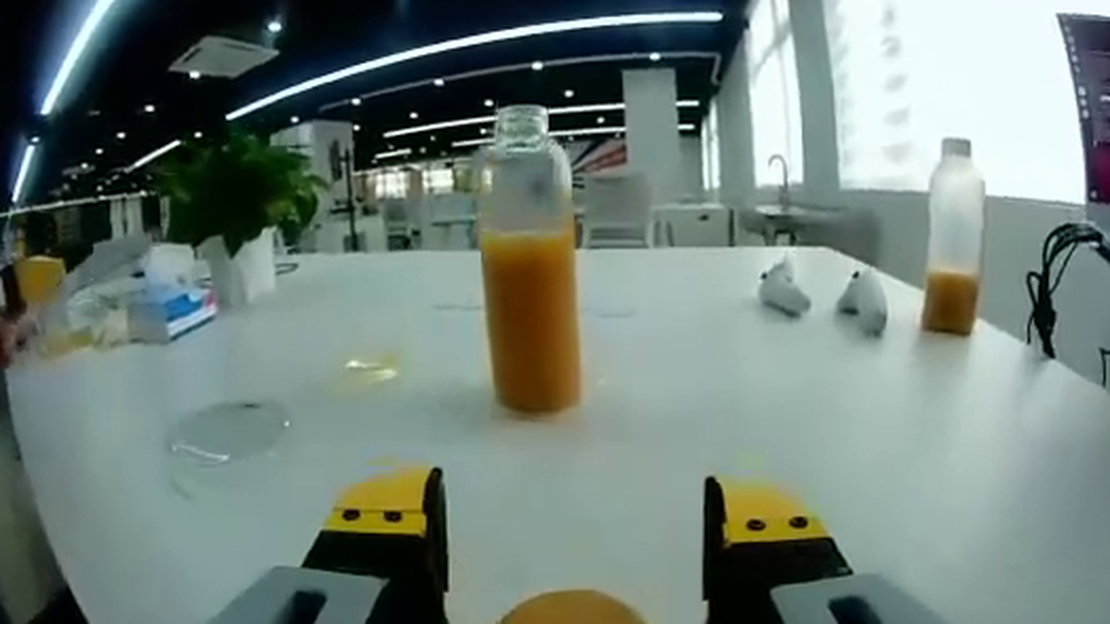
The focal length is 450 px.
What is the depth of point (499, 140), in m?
0.284
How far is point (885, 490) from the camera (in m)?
0.179
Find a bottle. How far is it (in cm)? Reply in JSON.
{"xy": [526, 213], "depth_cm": 28.1}
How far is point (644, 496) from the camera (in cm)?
21.0
